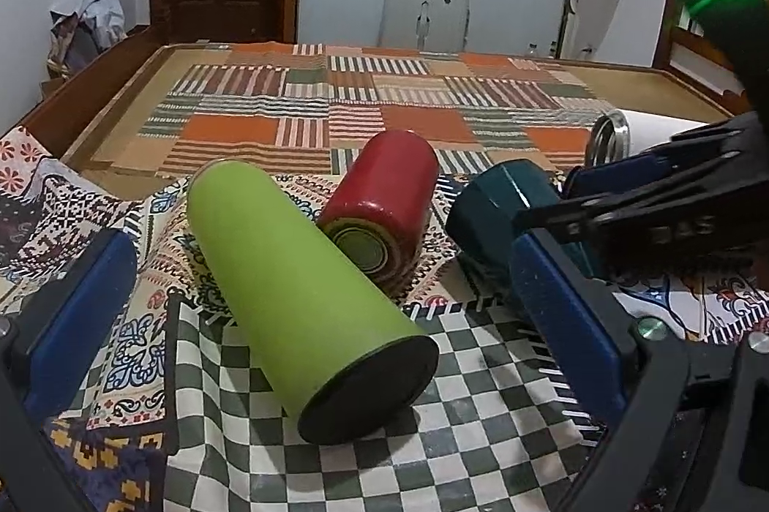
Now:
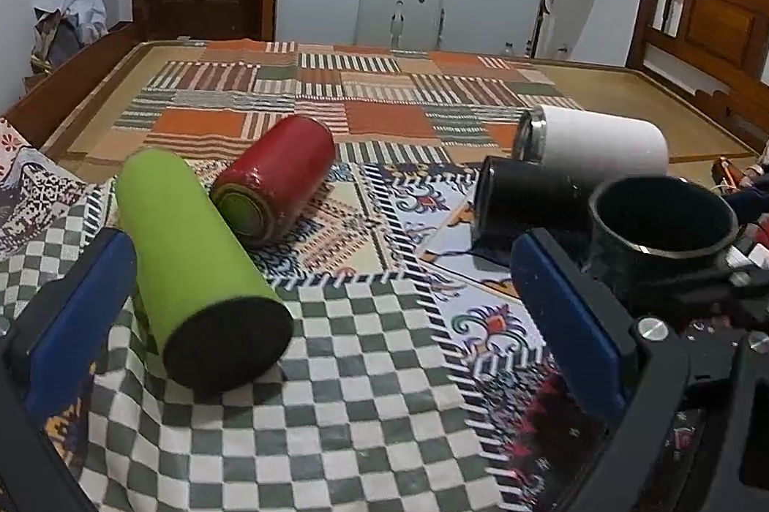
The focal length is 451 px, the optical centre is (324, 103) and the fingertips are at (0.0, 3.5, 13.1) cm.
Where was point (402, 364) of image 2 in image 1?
[514, 404]
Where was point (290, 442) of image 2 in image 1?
[407, 508]
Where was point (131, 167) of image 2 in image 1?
[200, 188]
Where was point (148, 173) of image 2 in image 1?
[225, 196]
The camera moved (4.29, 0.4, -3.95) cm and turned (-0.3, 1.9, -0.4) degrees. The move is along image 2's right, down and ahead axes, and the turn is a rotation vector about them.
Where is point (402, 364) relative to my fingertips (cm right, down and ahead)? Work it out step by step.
In image 1: (514, 404)
Lens distortion: too large to triangulate
Estimated depth ≈ 21.0 cm
Right of the camera ≈ 4.2 cm
Down from the camera ≈ 14.0 cm
From the fingertips = (right, down, depth) − fingertips = (4.2, 14.0, 21.0) − (0.0, 3.5, 13.1) = (4.2, 10.5, 7.9) cm
If I closed now, would that point be between the fingertips? no
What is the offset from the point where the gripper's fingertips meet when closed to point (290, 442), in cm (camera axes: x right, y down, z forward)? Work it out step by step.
In image 1: (407, 508)
Lens distortion: too large to triangulate
Estimated depth ≈ 16.3 cm
Right of the camera ≈ -1.5 cm
Down from the camera ≈ 15.6 cm
From the fingertips = (right, down, depth) − fingertips = (-1.5, 15.6, 16.3) − (0.0, 3.5, 13.1) = (-1.5, 12.1, 3.2) cm
If I closed now, would that point be between the fingertips? no
